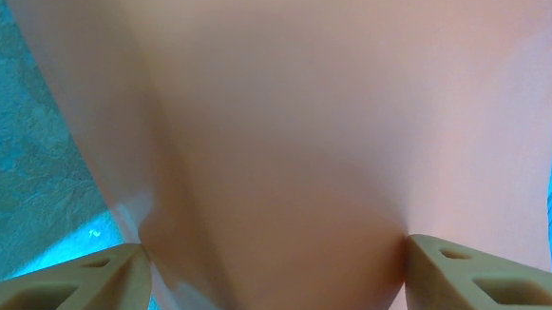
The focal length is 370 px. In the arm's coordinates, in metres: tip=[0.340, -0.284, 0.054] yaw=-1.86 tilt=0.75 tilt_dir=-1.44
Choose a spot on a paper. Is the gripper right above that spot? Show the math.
Paper: pixel (299, 85)
Spot straight below the gripper: (270, 255)
Offset right in the picture ≈ 0.012 m
Offset up in the picture ≈ 0.042 m
Picture right, in the arm's axes = (cos(yaw), sin(yaw)) = (cos(-1.86), sin(-1.86)) = (-0.285, -0.958)
Picture up, in the arm's axes = (-sin(yaw), cos(yaw)) = (0.958, -0.285)
Move = offset right · picture right + offset up · picture up = 0.012 · (-0.285, -0.958) + 0.042 · (0.958, -0.285) = (0.037, -0.023) m
Target = tip + move = (0.340, -0.284) + (0.037, -0.023) = (0.377, -0.307) m
Length of the move = √(0.037² + (-0.023)²) = 0.044 m
Lined up (within 0.02 m)? 0.044 ≥ 0.02, so no
